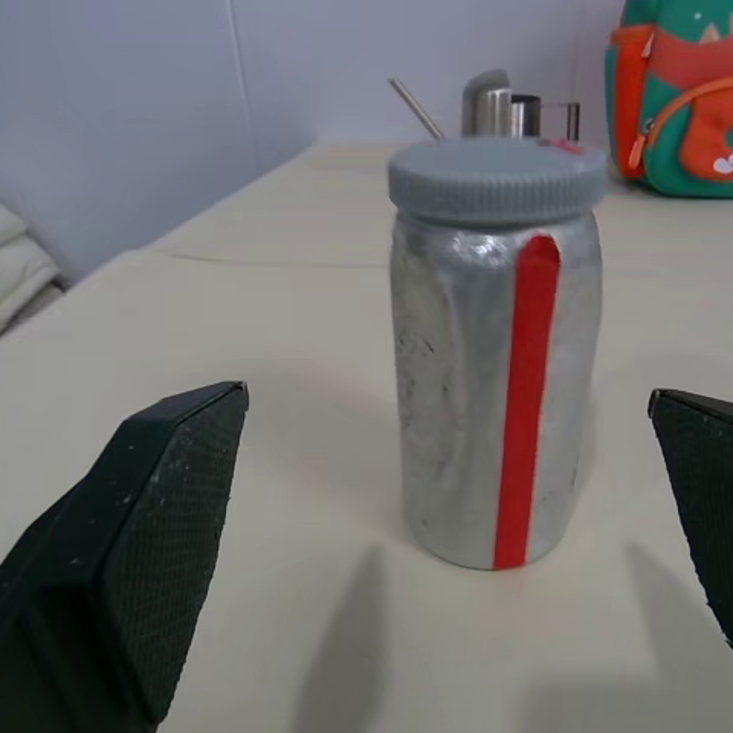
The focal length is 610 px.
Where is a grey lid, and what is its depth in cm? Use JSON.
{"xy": [478, 182], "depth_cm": 11.3}
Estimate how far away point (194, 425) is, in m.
0.080
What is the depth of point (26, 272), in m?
0.828
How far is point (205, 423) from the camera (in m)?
0.084
